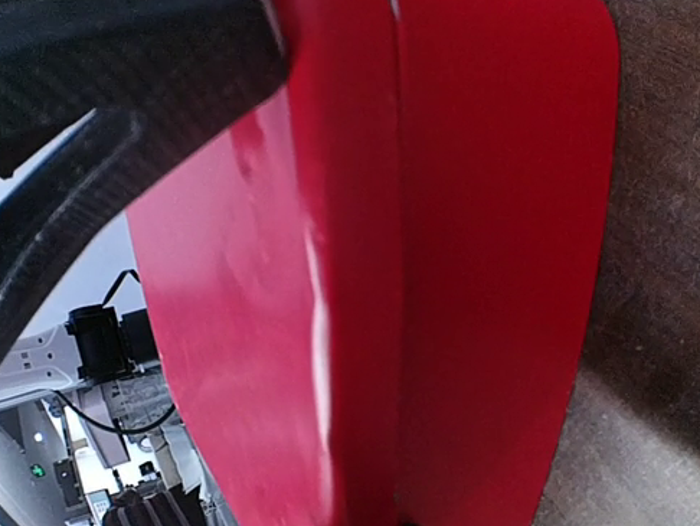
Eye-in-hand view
- Please verify whether the lens is less than 10 cm from the surface at x=445, y=506.
- yes
- Estimate how far from the lens the surface at x=604, y=130 is. Measure in cm. Round it.
- 8 cm
- Between the surface at x=545, y=286 and the surface at x=573, y=385, which is at greater depth?
- the surface at x=573, y=385
- How far does the surface at x=285, y=489 sit from the surface at x=545, y=286 (cm)? Round it.
- 6 cm
- Say how far the surface at x=573, y=385 is from the surface at x=604, y=130. Measure in cm. Round it.
- 6 cm
- From where this photo was taken, how far away is the surface at x=285, y=489 (cm)? Round it.
- 9 cm
